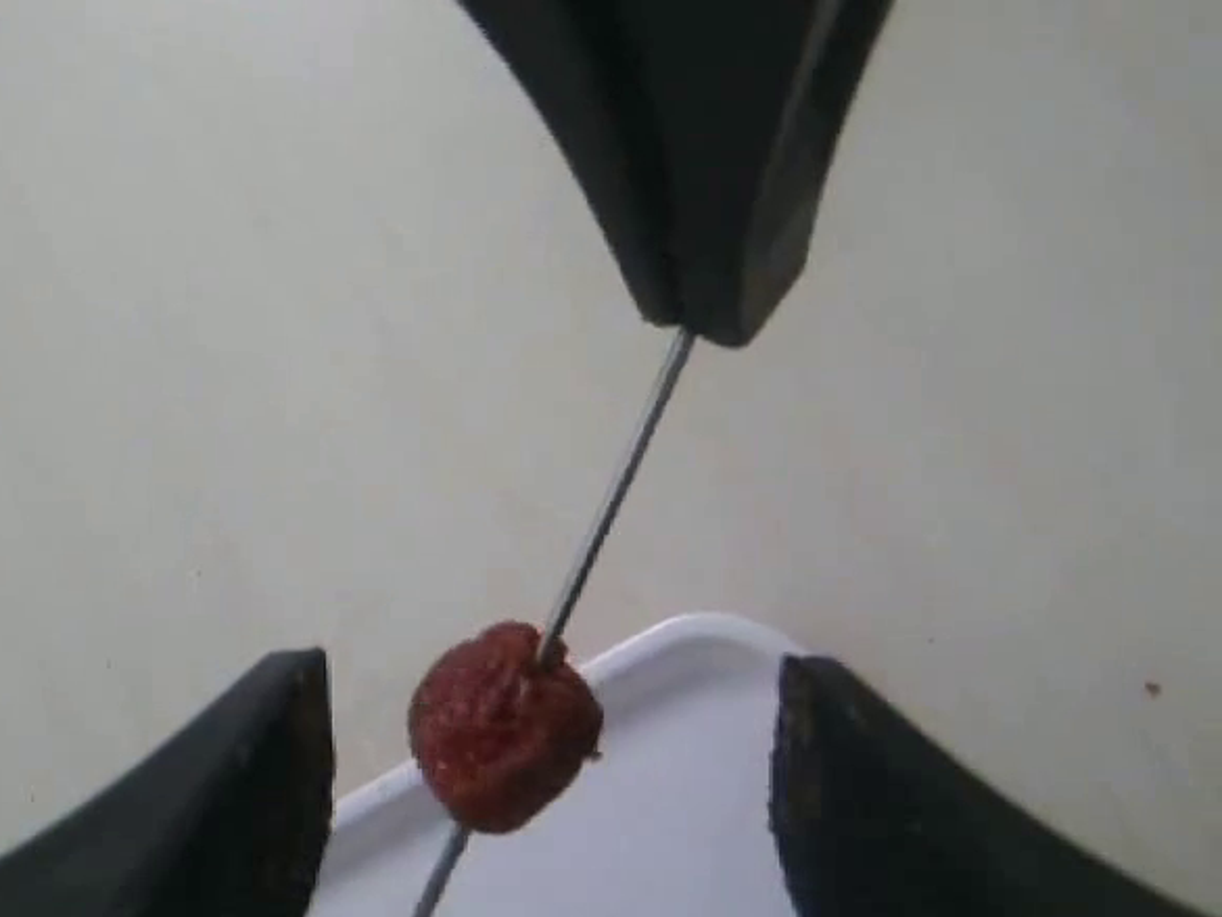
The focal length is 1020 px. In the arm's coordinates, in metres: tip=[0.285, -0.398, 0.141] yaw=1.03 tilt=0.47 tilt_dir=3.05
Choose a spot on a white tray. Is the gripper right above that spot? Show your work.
White tray: at (640, 888)
Spot straight below the gripper: (679, 615)
Gap right in the image ≈ -0.011 m
Gap up in the image ≈ -0.071 m
Image right, in the arm's axes = (cos(yaw), sin(yaw)) = (cos(1.03), sin(1.03)) = (0.515, 0.857)
Image up, in the arm's axes = (-sin(yaw), cos(yaw)) = (-0.857, 0.515)
Move = gap right × image right + gap up × image up = -0.011 × (0.515, 0.857) + (-0.071) × (-0.857, 0.515) = (0.055, -0.046) m
New position = tip + move = (0.285, -0.398) + (0.055, -0.046) = (0.340, -0.444) m
Length of the move = √(0.055² + (-0.046)²) = 0.072 m
Lined up (within 0.02 m)? 0.072 ≥ 0.02, so no
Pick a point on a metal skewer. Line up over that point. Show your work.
Metal skewer: at (435, 888)
Spot straight below the gripper: (679, 615)
Gap right in the image ≈ -0.065 m
Gap up in the image ≈ -0.074 m
Image right, in the arm's axes = (cos(yaw), sin(yaw)) = (cos(1.03), sin(1.03)) = (0.515, 0.857)
Image up, in the arm's axes = (-sin(yaw), cos(yaw)) = (-0.857, 0.515)
Move = gap right × image right + gap up × image up = -0.065 × (0.515, 0.857) + (-0.074) × (-0.857, 0.515) = (0.030, -0.094) m
New position = tip + move = (0.285, -0.398) + (0.030, -0.094) = (0.315, -0.492) m
Length of the move = √(0.030² + (-0.094)²) = 0.099 m
Lined up before the move (within 0.02 m)? 0.099 ≥ 0.02, so no
